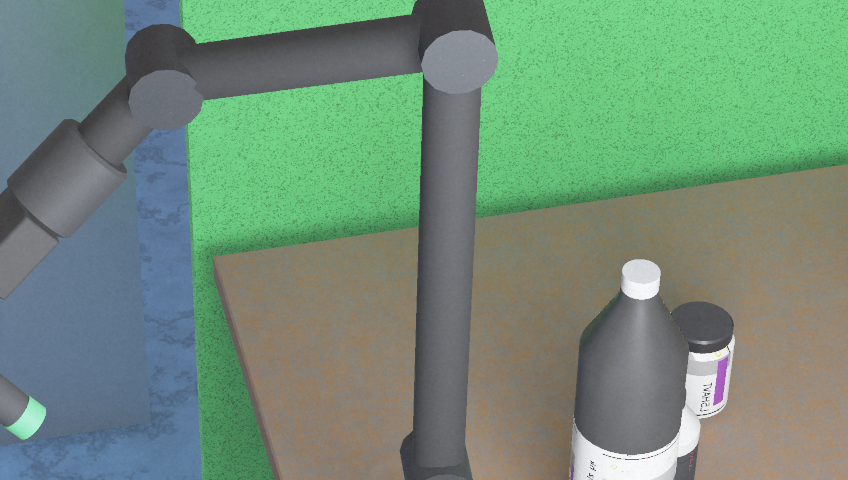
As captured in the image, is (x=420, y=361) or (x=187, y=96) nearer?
(x=187, y=96)

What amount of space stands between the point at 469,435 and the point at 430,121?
22.19 inches

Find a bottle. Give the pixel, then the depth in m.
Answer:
[630, 385], 2.027 m

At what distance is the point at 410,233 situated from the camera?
2.536m

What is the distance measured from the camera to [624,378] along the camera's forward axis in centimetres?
202.5

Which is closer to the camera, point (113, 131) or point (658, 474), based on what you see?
point (113, 131)

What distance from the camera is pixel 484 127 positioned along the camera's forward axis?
2557mm

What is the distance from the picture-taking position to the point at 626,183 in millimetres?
2651

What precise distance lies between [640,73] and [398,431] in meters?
0.484

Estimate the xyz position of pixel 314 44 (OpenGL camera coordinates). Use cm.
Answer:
(-7.7, 13.7, -179.9)

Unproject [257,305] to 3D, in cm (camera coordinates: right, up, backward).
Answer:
(-15.8, -6.2, -244.6)

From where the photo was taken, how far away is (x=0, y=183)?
335.3 cm

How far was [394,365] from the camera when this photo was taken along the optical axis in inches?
93.85

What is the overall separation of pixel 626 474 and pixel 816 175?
2.093 ft

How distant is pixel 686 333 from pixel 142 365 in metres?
1.472

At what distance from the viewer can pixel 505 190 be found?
8.580 feet

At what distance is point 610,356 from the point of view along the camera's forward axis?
79.80 inches

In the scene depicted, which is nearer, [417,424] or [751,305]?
[417,424]
